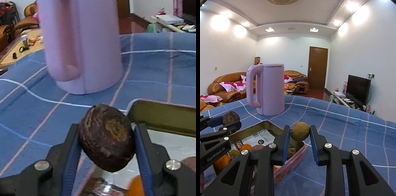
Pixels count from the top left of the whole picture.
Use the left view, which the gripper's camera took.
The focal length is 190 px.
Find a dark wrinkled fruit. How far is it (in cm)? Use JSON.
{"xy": [107, 141], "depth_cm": 9.9}
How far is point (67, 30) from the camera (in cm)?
27.5
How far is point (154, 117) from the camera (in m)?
0.236
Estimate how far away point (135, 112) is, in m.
0.235
